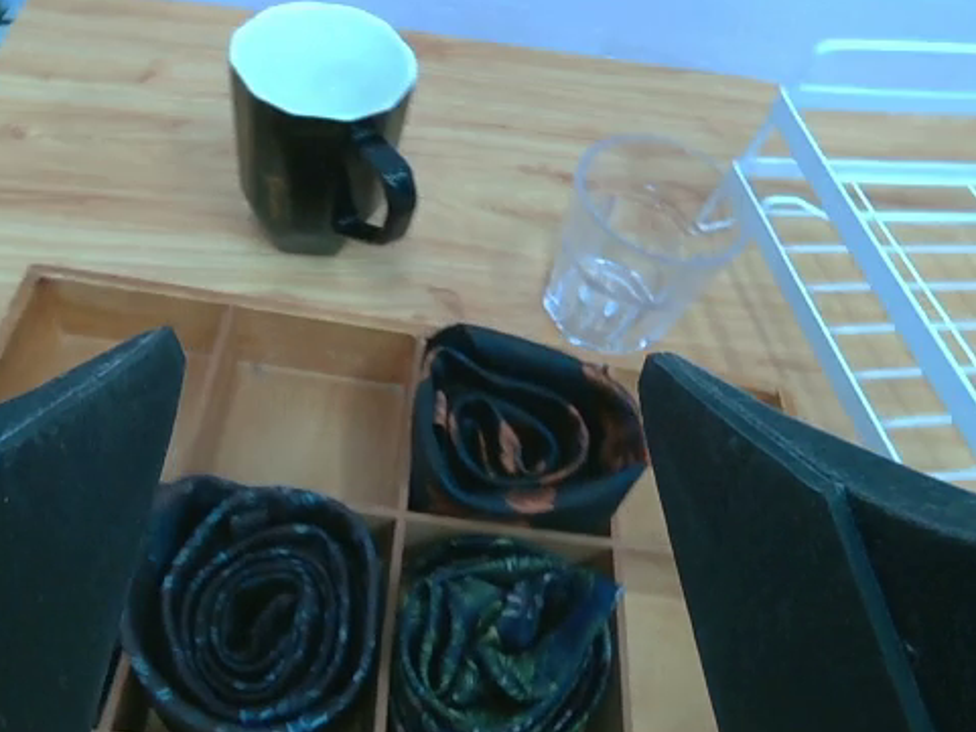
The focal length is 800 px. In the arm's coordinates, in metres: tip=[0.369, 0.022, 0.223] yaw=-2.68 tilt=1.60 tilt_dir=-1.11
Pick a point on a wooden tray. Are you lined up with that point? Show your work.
Wooden tray: at (293, 396)
Where the gripper would land if lowered vertically: (351, 616)
Offset right in the picture ≈ -0.032 m
Offset up in the picture ≈ 0.114 m
Picture right, in the arm's axes = (cos(yaw), sin(yaw)) = (cos(-2.68), sin(-2.68)) = (-0.895, -0.445)
Picture up, in the arm's axes = (-sin(yaw), cos(yaw)) = (0.445, -0.895)
Move = offset right · picture right + offset up · picture up = -0.032 · (-0.895, -0.445) + 0.114 · (0.445, -0.895) = (0.079, -0.088) m
Target = tip + move = (0.369, 0.022) + (0.079, -0.088) = (0.448, -0.066) m
Length of the move = √(0.079² + (-0.088)²) = 0.118 m
Lined up (within 0.02 m)? 0.118 ≥ 0.02, so no
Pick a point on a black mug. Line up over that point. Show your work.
Black mug: at (321, 71)
Where the gripper would land if lowered vertically: (351, 616)
Offset right in the picture ≈ -0.035 m
Offset up in the picture ≈ 0.244 m
Picture right, in the arm's axes = (cos(yaw), sin(yaw)) = (cos(-2.68), sin(-2.68)) = (-0.895, -0.445)
Picture up, in the arm's axes = (-sin(yaw), cos(yaw)) = (0.445, -0.895)
Move = offset right · picture right + offset up · picture up = -0.035 · (-0.895, -0.445) + 0.244 · (0.445, -0.895) = (0.140, -0.203) m
Target = tip + move = (0.369, 0.022) + (0.140, -0.203) = (0.509, -0.181) m
Length of the move = √(0.140² + (-0.203)²) = 0.247 m
Lined up to begin with (within 0.02 m)? 0.247 ≥ 0.02, so no
